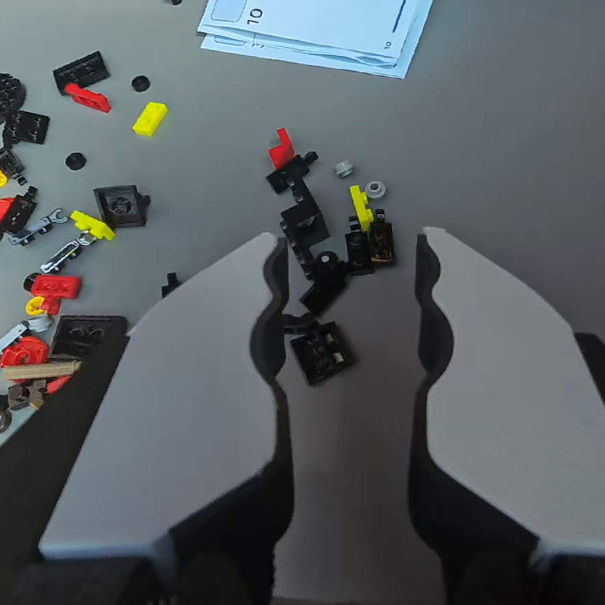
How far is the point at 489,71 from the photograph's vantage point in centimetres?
21.9

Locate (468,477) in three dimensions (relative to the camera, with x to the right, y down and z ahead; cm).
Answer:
(2.1, 2.2, 6.9)

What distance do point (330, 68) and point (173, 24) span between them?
9.2 centimetres

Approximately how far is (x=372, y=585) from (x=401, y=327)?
0.075m

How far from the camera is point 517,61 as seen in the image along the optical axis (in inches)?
8.59

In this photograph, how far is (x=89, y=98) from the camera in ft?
0.828

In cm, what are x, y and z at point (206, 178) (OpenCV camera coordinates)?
(-3.8, -5.2, 22.7)

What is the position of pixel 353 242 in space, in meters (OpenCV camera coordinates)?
(0.019, -0.022, 0.193)

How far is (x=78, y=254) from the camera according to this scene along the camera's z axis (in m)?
0.223

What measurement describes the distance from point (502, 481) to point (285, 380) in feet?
0.387

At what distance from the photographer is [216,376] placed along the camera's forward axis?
8.6 centimetres

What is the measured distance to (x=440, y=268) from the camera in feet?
0.351

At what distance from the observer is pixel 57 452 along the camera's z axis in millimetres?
77

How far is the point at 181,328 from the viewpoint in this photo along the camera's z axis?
0.097m

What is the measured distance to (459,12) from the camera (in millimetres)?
238
